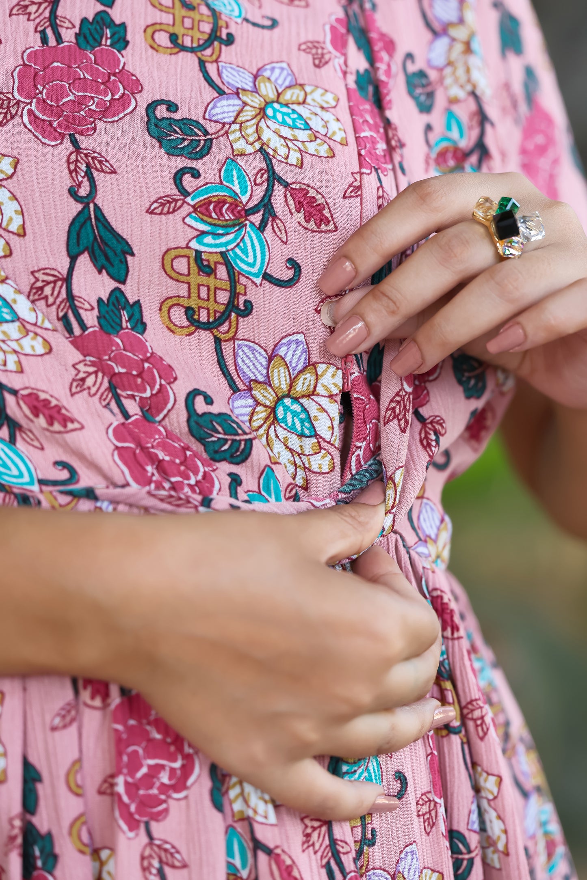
Depth reading at the gemstone ring located at (x=509, y=224)? A rough figure will do.
Answer: 293mm
